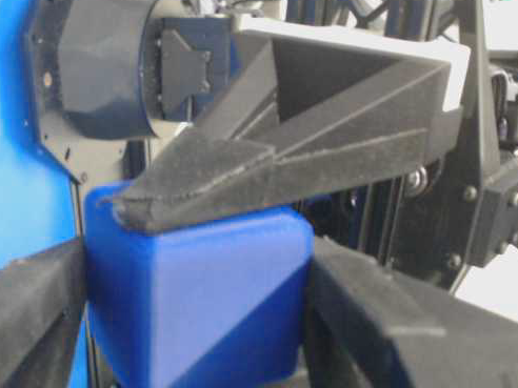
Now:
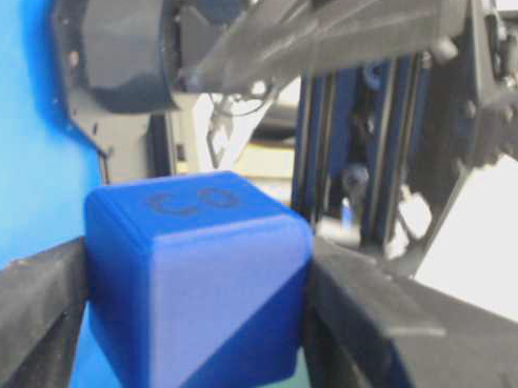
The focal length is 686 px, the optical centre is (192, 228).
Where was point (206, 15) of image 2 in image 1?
[189, 40]
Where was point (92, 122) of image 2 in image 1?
[64, 147]
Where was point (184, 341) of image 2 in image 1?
moved
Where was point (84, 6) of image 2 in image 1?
[61, 26]
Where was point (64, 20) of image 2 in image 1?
[39, 39]
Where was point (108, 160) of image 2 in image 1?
[81, 186]
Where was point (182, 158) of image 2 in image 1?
hidden
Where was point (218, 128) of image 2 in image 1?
hidden
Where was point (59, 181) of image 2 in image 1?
[27, 208]
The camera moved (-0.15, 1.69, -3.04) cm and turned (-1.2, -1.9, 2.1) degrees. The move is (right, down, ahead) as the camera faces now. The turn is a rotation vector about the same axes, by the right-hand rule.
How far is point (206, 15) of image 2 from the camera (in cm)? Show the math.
Same point in image 1: (189, 40)
Lens distortion: small
With the camera's turn undone = (189, 40) rotated by (1.2, 1.9, -2.1) degrees = (205, 24)
Shift in y = 24 − 15 = 9 px, too small to triangulate
Depth ≈ 58.1 cm
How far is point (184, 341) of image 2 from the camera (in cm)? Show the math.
Same point in image 1: it moved, so can't triangulate
Depth ≈ 13.9 cm
